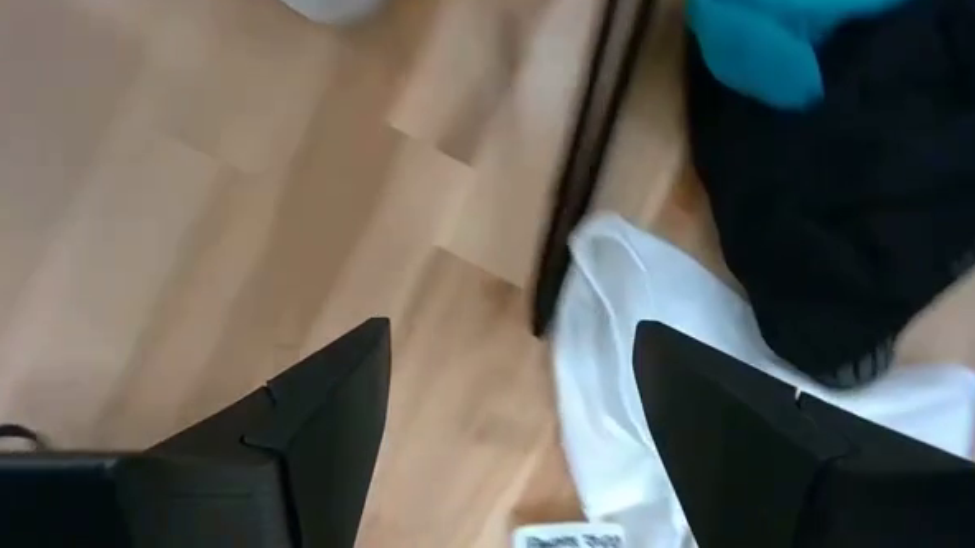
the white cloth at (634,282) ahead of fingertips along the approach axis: 125 mm.
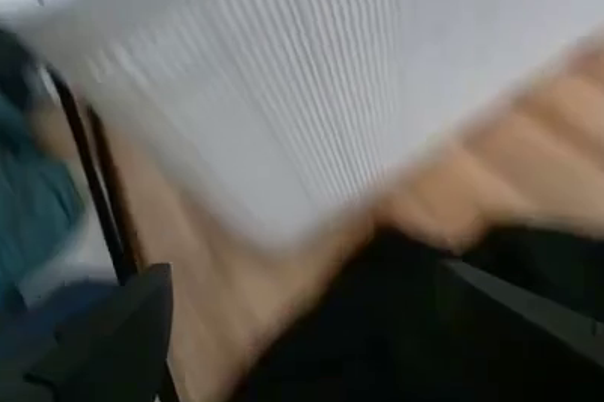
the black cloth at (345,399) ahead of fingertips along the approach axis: 104 mm.
